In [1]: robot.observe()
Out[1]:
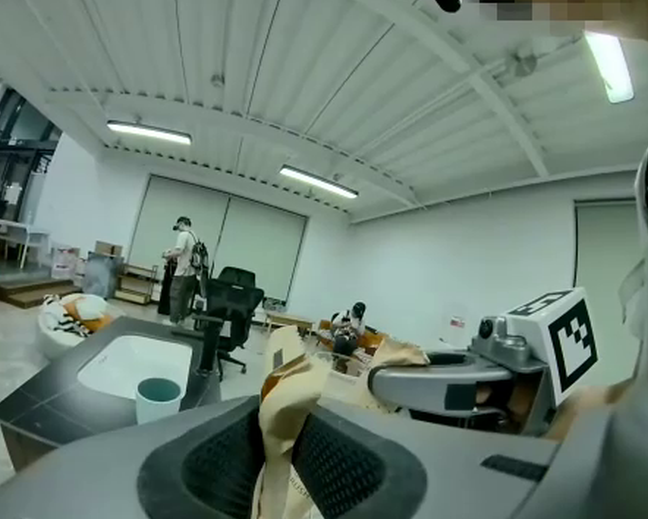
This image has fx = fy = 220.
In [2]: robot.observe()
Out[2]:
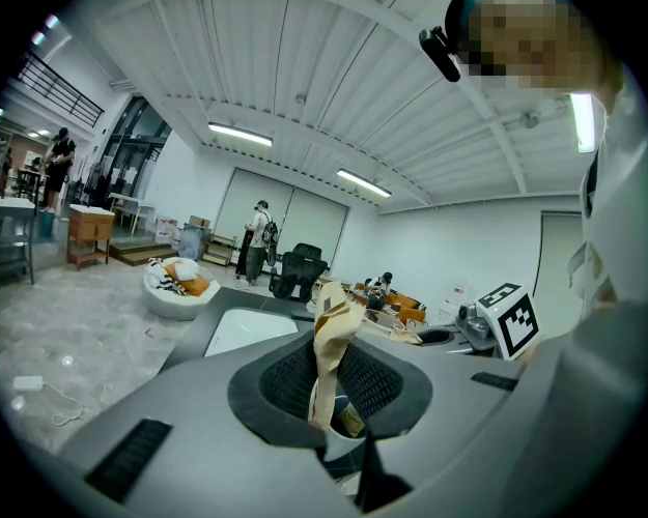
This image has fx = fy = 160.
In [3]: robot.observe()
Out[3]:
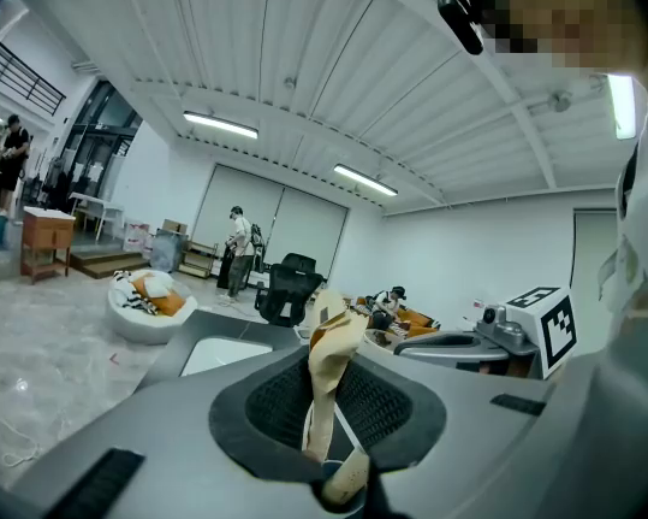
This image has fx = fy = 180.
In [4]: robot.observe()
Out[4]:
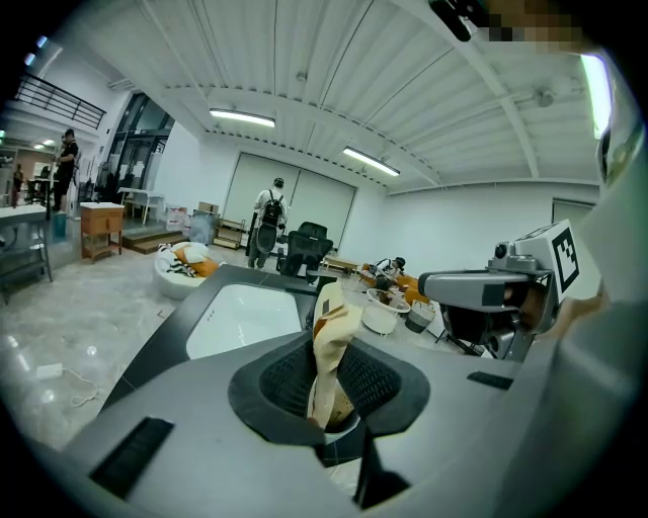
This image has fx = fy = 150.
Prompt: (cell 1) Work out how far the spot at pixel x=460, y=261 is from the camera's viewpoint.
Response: 2.9 m.

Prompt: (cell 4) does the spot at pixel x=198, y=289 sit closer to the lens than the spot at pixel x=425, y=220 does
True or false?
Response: True.

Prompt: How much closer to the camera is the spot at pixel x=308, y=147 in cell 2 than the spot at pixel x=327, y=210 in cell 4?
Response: 1.7 m.

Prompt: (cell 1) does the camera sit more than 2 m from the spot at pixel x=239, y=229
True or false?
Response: True.

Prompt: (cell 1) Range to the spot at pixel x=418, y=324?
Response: 3.2 m.

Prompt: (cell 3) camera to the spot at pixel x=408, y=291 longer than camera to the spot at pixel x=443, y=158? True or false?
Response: True.

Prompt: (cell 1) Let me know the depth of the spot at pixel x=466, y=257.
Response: 2.8 m.

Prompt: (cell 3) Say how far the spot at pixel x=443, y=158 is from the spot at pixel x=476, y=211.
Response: 1.2 m.

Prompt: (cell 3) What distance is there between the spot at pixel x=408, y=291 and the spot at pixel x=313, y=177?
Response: 3.6 m.

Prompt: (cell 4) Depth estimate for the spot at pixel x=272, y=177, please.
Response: 4.0 m.

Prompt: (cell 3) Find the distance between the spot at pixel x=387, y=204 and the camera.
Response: 4.8 m.

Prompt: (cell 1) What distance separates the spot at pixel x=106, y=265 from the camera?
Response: 2.8 m.

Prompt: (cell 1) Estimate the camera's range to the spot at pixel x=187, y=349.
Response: 0.7 m.

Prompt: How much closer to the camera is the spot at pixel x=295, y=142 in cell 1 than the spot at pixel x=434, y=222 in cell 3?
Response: 0.6 m.

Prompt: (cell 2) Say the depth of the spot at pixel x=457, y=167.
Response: 1.8 m.

